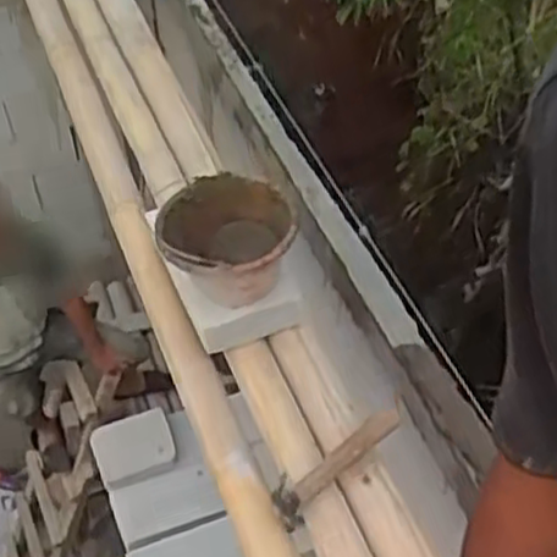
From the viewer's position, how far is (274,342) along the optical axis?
167.8 centimetres

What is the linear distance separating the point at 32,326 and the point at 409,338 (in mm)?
1326

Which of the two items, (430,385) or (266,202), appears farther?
(430,385)

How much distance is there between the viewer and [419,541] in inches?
63.21

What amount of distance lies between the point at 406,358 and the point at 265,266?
0.584m

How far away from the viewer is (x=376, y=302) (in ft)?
6.752

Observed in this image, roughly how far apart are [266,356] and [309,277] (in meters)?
0.169

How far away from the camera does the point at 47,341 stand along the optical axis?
2.857 meters

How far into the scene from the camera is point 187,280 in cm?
152.8

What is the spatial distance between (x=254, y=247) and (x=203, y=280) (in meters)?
0.139

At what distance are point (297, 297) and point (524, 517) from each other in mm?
1167

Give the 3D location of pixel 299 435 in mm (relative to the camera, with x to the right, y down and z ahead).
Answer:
(39, 292, 1663)

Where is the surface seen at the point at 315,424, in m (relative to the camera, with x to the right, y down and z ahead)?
(0.069, 0.272, 1.667)

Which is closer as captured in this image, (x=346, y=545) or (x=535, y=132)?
(x=535, y=132)

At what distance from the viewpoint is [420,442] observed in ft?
6.077

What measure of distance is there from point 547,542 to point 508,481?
0.131ft

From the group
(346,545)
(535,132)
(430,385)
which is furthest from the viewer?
(430,385)

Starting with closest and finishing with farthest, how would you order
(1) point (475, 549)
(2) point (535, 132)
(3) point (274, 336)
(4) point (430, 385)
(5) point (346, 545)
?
(2) point (535, 132) → (1) point (475, 549) → (5) point (346, 545) → (3) point (274, 336) → (4) point (430, 385)

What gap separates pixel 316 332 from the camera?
1.710m

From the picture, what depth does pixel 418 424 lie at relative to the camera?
74.17 inches

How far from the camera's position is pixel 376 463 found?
5.020ft

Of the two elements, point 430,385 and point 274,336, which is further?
point 430,385

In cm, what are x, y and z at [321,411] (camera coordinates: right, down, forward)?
(8.0, 24.7, 166.6)
